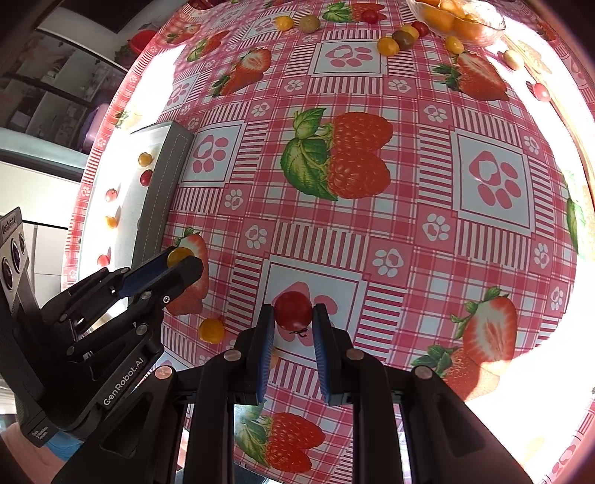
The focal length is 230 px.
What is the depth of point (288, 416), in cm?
14.9
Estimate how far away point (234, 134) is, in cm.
19.2
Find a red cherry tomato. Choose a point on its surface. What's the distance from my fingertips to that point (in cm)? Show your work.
Where the fingertips would meet: pixel (293, 317), depth ~ 12.9 cm
Red cherry tomato: pixel (292, 311), depth ~ 11.3 cm
Ahead = object depth - fingertip depth = 11.3 - 12.9 = -1.6 cm
Right of the fingertips ~ -0.1 cm
Down from the fingertips ~ -0.8 cm
Total distance = sqrt(ahead**2 + right**2 + down**2) = sqrt((-1.6)**2 + (-0.1)**2 + (-0.8)**2) = 1.8 cm
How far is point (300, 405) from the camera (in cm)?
14.7
